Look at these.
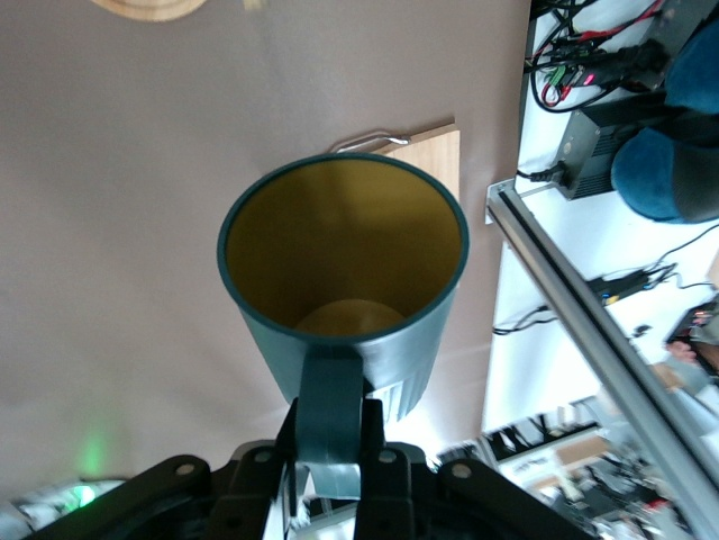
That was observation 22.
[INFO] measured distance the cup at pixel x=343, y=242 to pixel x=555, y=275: 0.423 metres
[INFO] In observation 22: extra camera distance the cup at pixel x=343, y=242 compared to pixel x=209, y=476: 0.076 metres
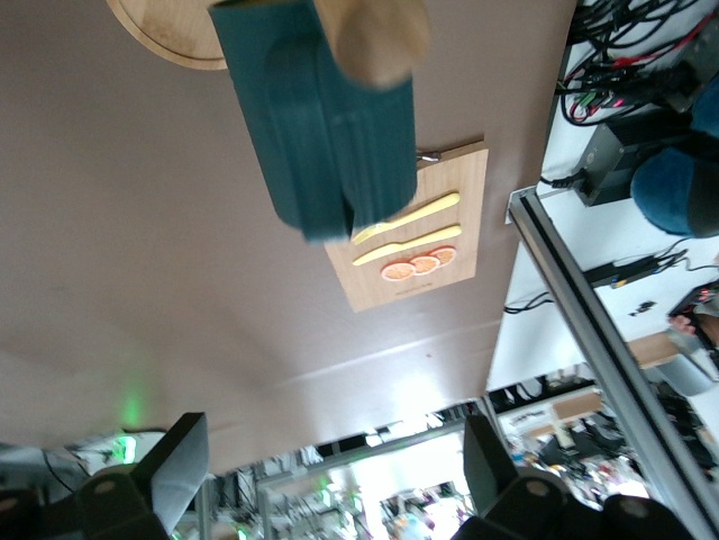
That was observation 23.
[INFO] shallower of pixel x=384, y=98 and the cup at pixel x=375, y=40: The cup at pixel x=375, y=40
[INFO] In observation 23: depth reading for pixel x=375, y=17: 0.101 metres
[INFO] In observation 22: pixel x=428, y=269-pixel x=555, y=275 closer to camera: Pixel x=428, y=269
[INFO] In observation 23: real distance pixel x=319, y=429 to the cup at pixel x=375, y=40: 1.590 metres
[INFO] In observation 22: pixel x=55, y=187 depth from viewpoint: 0.451 metres
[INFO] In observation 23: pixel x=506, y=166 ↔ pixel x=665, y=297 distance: 1.018 metres
